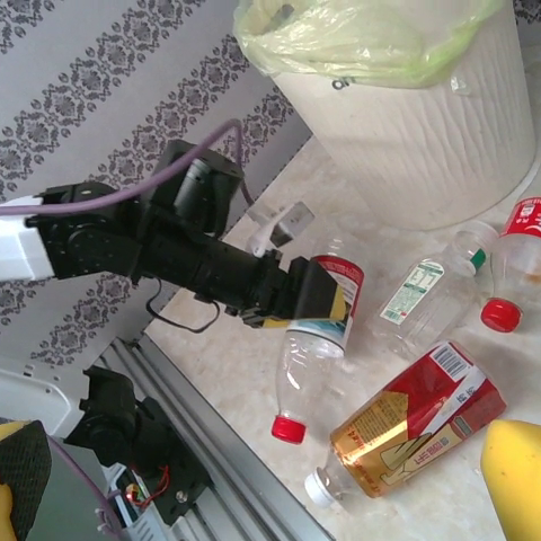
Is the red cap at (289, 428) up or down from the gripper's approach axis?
In the end effector's frame, pointing straight at the red cap at (289, 428) requires the gripper to move down.
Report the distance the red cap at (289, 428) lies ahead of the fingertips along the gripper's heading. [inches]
For the fingertips to be even with the red cap at (289, 428), the arm must advance 9.7 in.
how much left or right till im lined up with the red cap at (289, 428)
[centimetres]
Relative to the jaws, the side-to-side position of the red cap at (289, 428) is 2.5 cm to the right.
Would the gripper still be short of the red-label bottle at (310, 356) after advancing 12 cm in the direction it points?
Yes
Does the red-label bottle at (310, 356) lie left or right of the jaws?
For alignment with the red-label bottle at (310, 356), the direction of travel is right.
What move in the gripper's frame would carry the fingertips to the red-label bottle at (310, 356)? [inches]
The TCP reaches the red-label bottle at (310, 356) after a tool-frame translation of 1.9 in to the right, 7.6 in down and 11.6 in forward.
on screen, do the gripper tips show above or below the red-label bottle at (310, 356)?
The gripper tips appear below the red-label bottle at (310, 356) in the camera image.
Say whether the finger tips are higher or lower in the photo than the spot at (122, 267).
In the photo, the finger tips appear lower than the spot at (122, 267).
